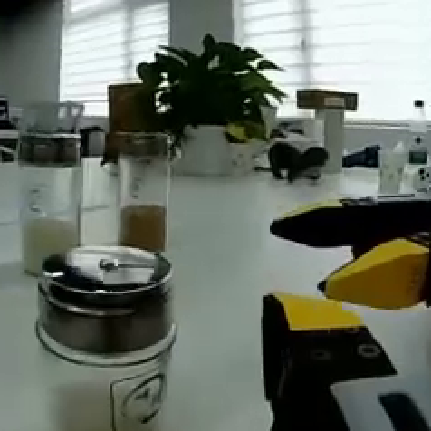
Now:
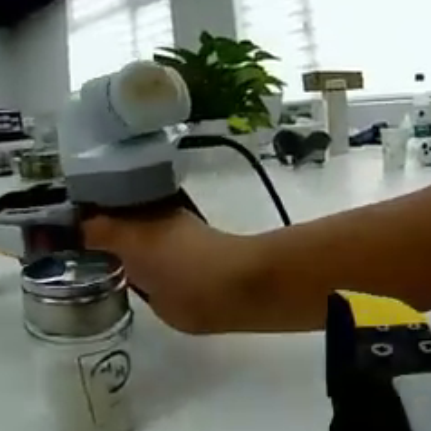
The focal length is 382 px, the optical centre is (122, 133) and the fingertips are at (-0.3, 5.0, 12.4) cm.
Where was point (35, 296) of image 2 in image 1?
[57, 302]
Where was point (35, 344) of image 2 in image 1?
[49, 360]
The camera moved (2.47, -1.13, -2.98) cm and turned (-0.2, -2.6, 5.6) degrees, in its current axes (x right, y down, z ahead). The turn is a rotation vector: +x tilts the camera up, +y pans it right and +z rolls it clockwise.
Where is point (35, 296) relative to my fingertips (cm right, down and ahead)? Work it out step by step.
Match in image 1: (57, 302)
Lens distortion: too large to triangulate
Estimated depth: about 13.2 cm
Right of the camera: about -3.3 cm
Down from the camera: about 6.1 cm
From the fingertips = (right, down, depth) - fingertips = (-3.3, 6.1, 13.2) - (-0.3, 5.0, 12.4) = (-3.0, 1.1, 0.8) cm
Is that point where the fingertips would close? maybe
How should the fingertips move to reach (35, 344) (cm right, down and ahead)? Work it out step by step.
Match in image 1: (49, 360)
Lens distortion: too large to triangulate
Estimated depth: about 13.5 cm
Right of the camera: about -3.5 cm
Down from the camera: about 8.6 cm
From the fingertips = (right, down, depth) - fingertips = (-3.5, 8.6, 13.5) - (-0.3, 5.0, 12.4) = (-3.2, 3.6, 1.1) cm
Is that point where the fingertips would close? no
